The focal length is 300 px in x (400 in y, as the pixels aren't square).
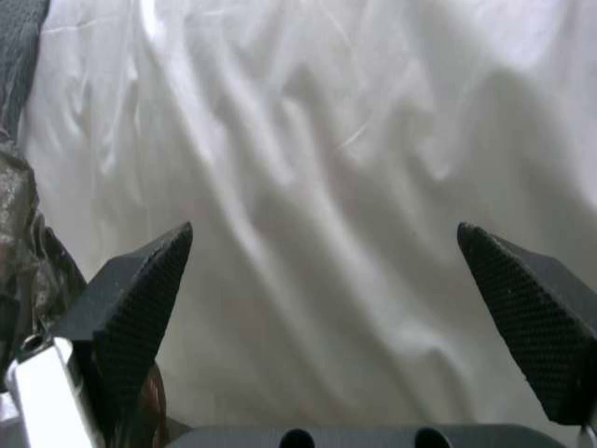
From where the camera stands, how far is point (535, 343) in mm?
85

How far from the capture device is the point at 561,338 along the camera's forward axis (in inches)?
2.98

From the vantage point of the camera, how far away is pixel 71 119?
295 millimetres

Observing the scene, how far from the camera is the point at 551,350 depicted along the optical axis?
79 mm

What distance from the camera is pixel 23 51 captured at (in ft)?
0.970

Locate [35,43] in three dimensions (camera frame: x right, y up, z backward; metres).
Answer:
(-0.260, 0.135, -0.298)

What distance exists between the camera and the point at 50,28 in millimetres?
297

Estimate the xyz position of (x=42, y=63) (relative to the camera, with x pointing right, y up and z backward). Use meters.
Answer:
(-0.255, 0.121, -0.299)

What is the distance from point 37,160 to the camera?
0.986ft

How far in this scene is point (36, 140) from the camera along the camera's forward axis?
30.0cm

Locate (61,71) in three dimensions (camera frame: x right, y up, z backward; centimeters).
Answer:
(-23.3, 11.3, -29.5)

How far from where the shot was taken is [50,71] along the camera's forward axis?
11.70 inches
